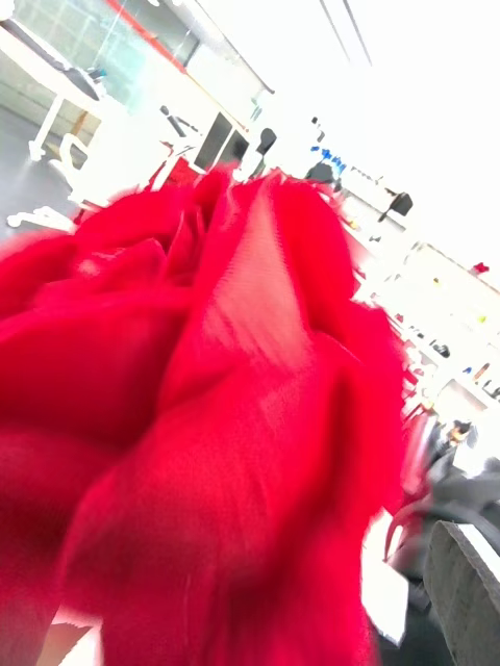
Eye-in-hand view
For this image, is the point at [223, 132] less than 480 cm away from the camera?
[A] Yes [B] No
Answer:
A
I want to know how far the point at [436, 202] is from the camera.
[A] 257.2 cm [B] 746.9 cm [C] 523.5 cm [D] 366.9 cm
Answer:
C
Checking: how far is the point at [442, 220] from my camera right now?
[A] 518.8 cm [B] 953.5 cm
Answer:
A
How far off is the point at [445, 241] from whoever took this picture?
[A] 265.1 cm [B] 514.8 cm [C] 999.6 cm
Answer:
B
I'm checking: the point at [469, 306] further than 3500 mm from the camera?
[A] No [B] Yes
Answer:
B
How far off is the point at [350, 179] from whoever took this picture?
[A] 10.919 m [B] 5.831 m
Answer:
B
